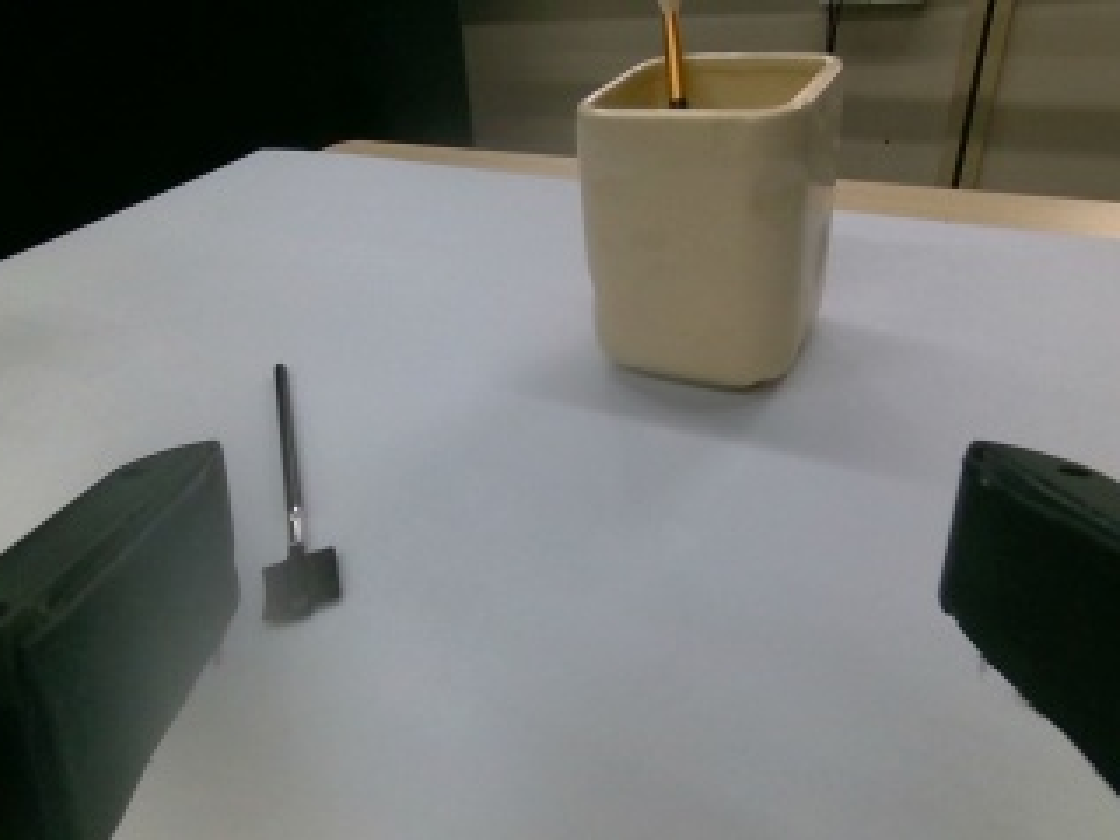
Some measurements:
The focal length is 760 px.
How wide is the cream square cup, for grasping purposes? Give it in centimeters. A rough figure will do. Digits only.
9

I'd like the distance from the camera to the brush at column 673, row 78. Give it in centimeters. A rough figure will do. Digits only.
30

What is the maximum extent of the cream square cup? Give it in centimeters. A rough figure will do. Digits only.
13

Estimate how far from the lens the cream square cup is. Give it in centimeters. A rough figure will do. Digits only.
25

